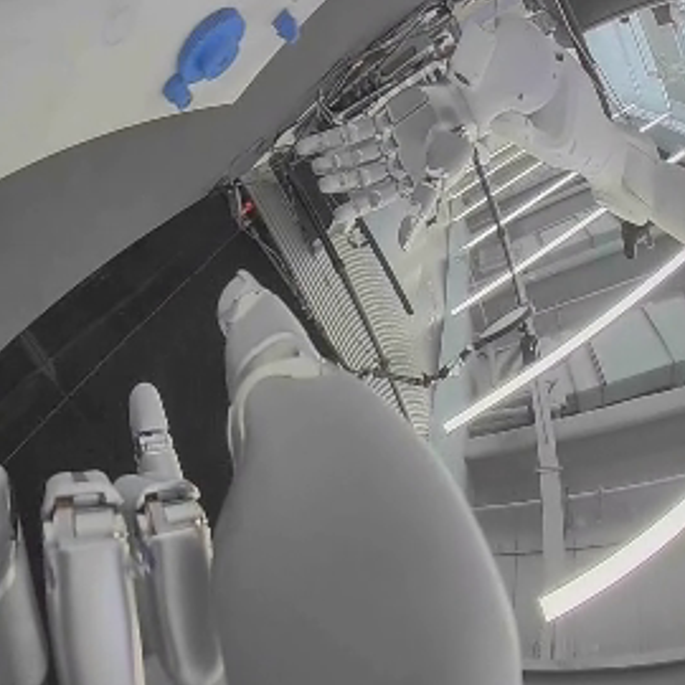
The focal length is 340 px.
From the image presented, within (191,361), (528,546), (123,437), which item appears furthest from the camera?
(528,546)

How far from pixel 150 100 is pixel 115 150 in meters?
0.056

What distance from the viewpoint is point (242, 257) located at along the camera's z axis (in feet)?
3.522

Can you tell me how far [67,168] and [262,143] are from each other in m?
0.607

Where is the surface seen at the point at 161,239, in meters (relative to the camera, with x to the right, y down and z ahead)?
(-0.488, -0.252, 0.863)

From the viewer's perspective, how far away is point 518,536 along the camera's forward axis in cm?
282.7

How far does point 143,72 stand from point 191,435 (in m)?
0.782

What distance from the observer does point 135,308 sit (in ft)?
2.543

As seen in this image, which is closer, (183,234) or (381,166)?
(381,166)

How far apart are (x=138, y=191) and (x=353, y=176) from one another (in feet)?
0.903

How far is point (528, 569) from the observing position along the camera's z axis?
256.1cm

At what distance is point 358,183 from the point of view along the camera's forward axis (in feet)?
1.368

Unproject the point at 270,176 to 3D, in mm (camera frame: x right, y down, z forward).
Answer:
(-247, -512, 1255)

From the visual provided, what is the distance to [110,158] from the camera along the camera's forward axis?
10.22 inches

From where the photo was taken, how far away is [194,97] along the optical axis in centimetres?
29.9

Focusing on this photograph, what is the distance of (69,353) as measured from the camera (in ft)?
2.012

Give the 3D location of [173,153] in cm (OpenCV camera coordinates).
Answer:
(-20.0, -20.6, 38.9)

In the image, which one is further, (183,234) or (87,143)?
(183,234)

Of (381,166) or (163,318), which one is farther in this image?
(163,318)

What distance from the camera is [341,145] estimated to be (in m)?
0.412

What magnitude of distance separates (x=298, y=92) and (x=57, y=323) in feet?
2.135

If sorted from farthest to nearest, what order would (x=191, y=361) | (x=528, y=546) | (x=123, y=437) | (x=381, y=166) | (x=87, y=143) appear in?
1. (x=528, y=546)
2. (x=191, y=361)
3. (x=123, y=437)
4. (x=381, y=166)
5. (x=87, y=143)

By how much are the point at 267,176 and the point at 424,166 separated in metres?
0.987
